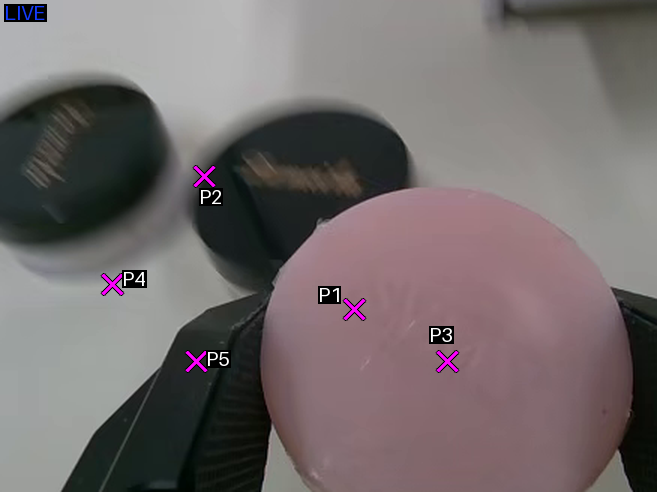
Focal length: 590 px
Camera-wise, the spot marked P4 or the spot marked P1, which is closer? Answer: spot marked P1
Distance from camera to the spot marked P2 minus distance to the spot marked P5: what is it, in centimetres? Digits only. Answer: 7.7
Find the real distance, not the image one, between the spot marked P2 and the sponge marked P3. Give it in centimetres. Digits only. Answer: 9.3
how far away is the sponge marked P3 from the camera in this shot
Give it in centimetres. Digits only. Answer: 8.1
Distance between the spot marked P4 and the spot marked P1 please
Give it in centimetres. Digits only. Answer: 10.7
